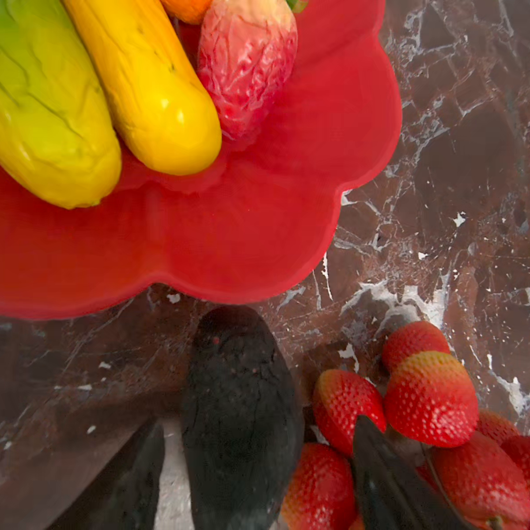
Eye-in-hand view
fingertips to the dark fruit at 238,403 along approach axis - 1.7 centimetres.
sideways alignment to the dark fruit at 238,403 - Left: 0.6 centimetres.
